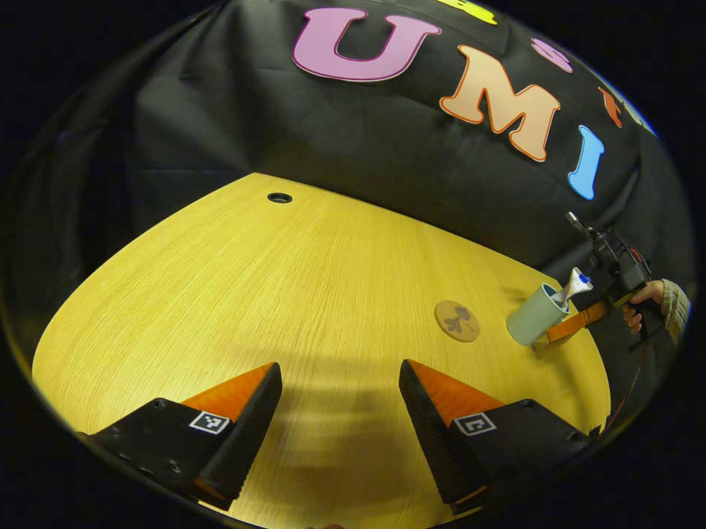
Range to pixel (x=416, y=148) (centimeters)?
46.2 centimeters
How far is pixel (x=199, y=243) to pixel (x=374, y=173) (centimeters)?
41.3 centimeters
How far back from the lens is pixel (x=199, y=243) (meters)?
0.274 meters
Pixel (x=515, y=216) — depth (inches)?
21.2 inches
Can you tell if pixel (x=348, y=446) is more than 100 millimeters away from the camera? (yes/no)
yes
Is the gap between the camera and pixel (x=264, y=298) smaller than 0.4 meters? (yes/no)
yes
